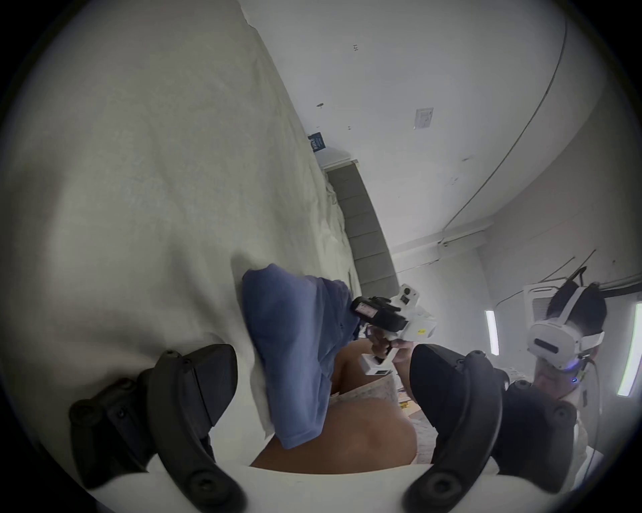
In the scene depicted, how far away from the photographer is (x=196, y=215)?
9.4 centimetres

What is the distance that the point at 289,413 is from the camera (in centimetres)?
10.8

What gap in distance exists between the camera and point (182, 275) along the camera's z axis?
0.076 meters

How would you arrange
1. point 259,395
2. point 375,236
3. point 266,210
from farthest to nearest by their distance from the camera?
point 375,236
point 266,210
point 259,395

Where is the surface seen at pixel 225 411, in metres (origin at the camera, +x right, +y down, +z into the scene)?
(-0.050, 0.081, 0.069)

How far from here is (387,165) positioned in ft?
5.466

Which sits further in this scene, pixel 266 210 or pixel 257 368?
pixel 266 210

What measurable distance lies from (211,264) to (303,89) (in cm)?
118.3

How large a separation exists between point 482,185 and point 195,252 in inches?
148.44

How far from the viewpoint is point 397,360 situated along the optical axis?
0.412 metres

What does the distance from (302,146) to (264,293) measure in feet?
2.204

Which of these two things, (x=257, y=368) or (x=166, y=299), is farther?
(x=257, y=368)

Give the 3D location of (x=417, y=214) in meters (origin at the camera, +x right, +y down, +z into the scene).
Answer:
(1.703, -0.745, 3.055)

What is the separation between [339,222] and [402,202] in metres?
1.772

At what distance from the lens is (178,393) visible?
3.8cm

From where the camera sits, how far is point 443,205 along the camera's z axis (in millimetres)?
2903

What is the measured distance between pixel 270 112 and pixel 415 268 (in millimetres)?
5204

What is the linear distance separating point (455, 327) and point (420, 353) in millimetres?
5622

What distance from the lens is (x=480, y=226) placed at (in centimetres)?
375.0

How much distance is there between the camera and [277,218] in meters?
0.229

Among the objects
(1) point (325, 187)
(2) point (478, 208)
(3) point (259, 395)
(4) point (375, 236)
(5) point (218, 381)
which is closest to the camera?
(5) point (218, 381)

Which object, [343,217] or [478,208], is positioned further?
[478,208]

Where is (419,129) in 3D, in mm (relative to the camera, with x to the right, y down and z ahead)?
(819, -1066, 1222)
